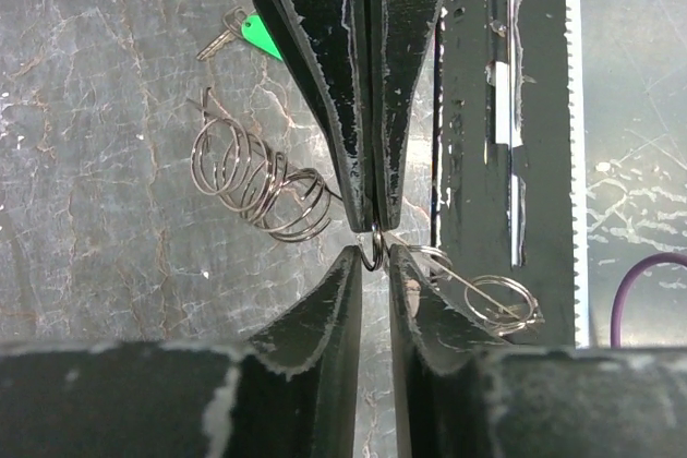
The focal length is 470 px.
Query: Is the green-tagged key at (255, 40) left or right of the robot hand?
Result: I'm going with left.
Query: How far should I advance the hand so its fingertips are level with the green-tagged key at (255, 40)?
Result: It's 232 mm.
